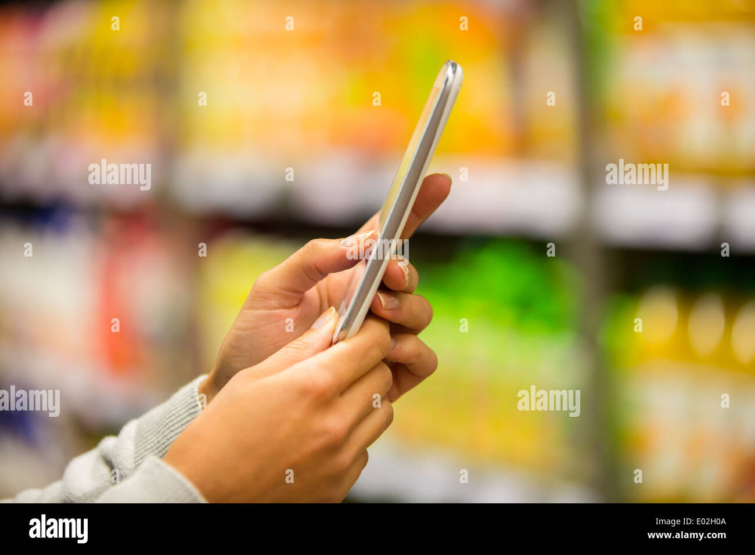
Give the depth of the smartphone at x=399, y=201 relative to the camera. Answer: roughly 30.7 cm
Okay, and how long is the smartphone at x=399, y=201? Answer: roughly 13.3 cm
